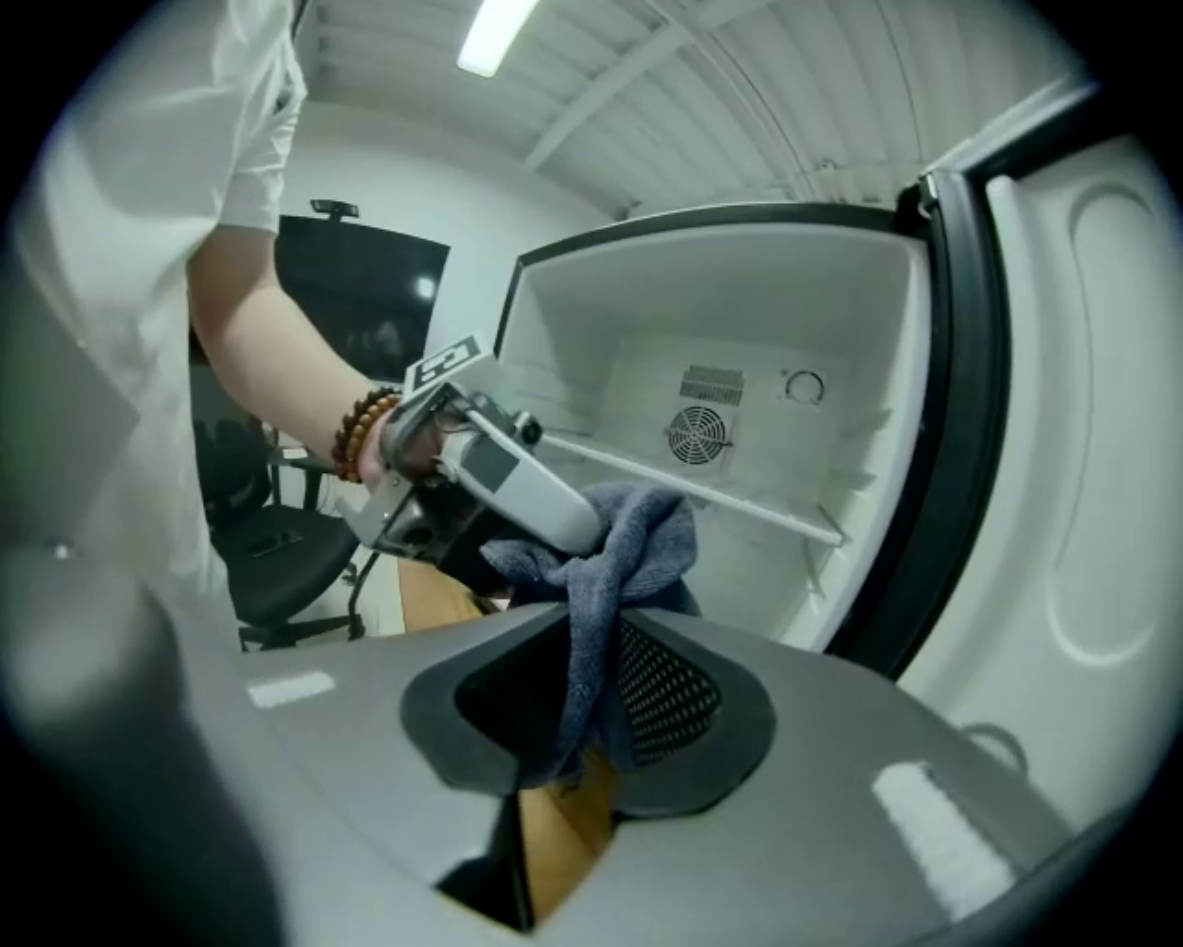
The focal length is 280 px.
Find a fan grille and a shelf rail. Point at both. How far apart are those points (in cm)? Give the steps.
Fan grille: pixel (697, 435), depth ~ 37.1 cm
Shelf rail: pixel (712, 492), depth ~ 20.8 cm
Offset in the image plane ~ 7.9 cm
Depth offset = 37.1 - 20.8 = 16.3 cm
Straight-line distance = sqrt(offset in the image plane**2 + depth offset**2) = sqrt(7.9**2 + 16.3**2) = 18.1 cm
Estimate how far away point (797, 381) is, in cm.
29.9
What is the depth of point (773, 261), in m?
0.165
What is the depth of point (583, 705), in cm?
8.9
